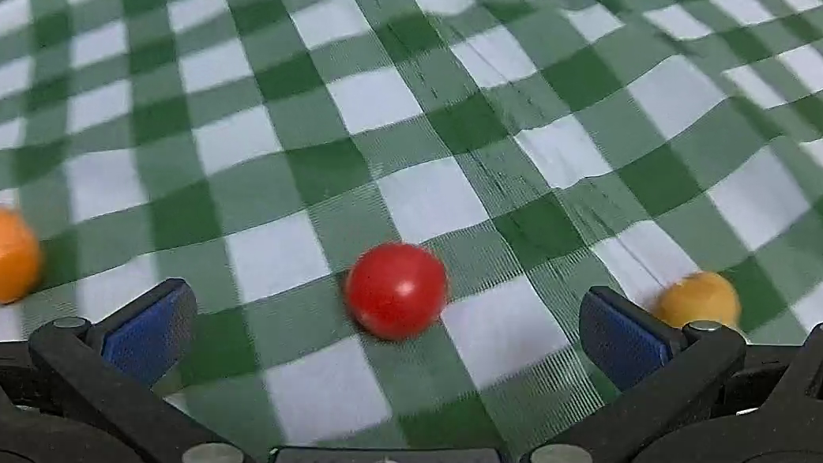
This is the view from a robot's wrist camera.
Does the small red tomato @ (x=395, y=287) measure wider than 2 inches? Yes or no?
No.
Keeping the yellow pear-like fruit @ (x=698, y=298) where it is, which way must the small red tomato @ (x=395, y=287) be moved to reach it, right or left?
Right.
